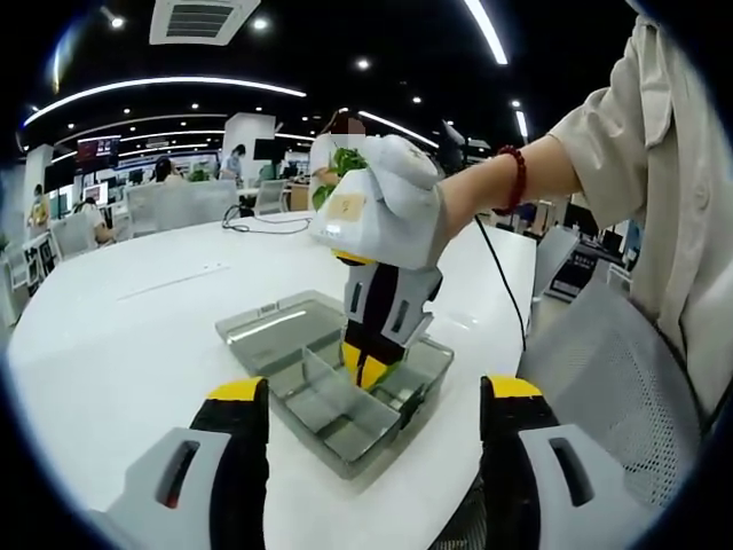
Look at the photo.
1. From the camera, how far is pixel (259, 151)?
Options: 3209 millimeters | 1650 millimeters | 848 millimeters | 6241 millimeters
3209 millimeters
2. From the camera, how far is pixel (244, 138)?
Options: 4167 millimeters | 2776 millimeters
4167 millimeters
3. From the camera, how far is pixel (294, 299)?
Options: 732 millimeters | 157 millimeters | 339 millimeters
339 millimeters
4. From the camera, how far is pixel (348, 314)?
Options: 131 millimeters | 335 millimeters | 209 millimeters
209 millimeters
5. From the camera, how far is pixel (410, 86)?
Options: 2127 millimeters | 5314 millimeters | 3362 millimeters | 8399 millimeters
3362 millimeters
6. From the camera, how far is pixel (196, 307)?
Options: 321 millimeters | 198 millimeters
321 millimeters
